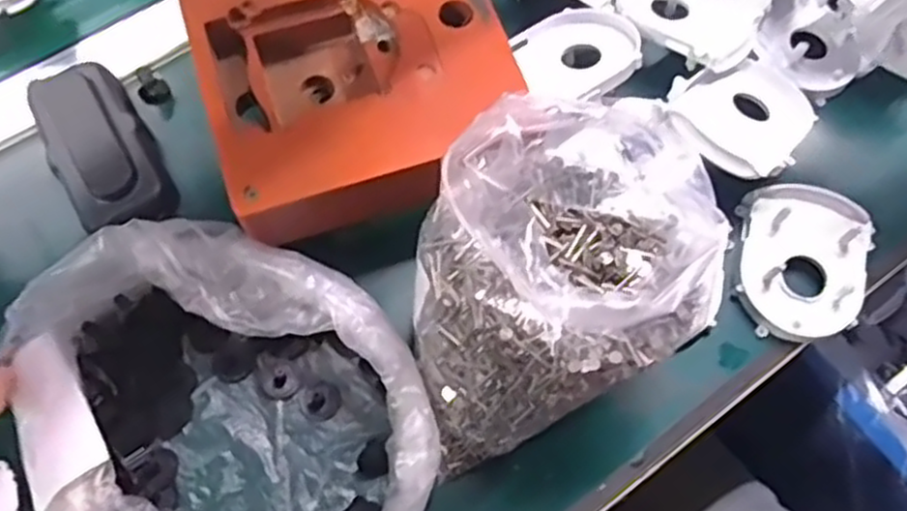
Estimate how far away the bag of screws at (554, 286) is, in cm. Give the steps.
Endpoints: (513, 93), (513, 449)
Actual size ≈ 15.9 cm
Size in the image = 449 − 93 = 356 px
Focal length ≈ 760 px
Depth = focal length × actual size / size in the image = 760 × 15.9 / 356 = 33.9 cm
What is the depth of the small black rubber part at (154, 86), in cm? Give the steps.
Endpoints: (149, 66), (149, 104)
Actual size ≈ 2.2 cm
Size in the image = 104 − 66 = 38 px
Depth = focal length × actual size / size in the image = 760 × 2.2 / 38 = 44.0 cm
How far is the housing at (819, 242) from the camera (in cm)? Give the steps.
Endpoints: (804, 184), (804, 342)
Actual size ≈ 8.5 cm
Size in the image = 342 − 184 = 158 px
Depth = focal length × actual size / size in the image = 760 × 8.5 / 158 = 40.9 cm
